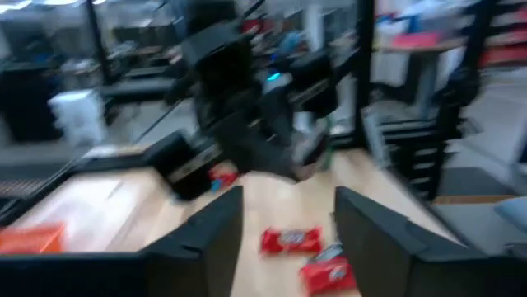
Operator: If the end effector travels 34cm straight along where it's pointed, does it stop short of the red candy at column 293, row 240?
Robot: No.
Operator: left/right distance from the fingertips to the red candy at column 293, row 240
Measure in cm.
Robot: Right by 3cm.
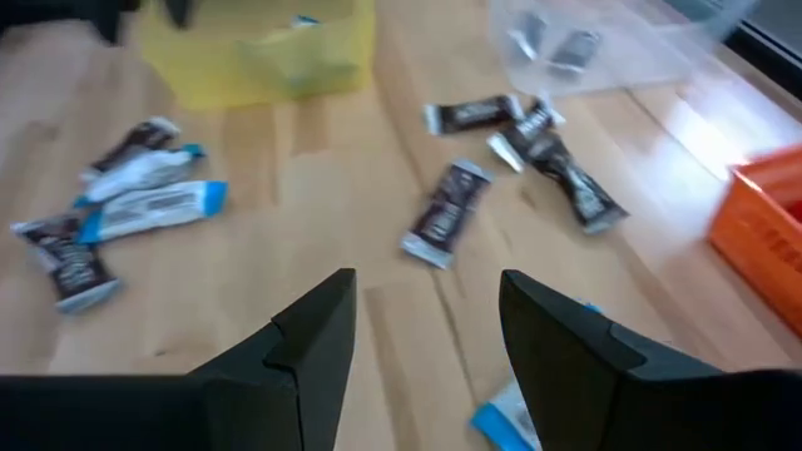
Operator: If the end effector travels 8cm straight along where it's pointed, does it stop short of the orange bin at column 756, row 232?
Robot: Yes.
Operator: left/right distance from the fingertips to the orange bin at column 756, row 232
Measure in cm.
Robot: Right by 19cm.
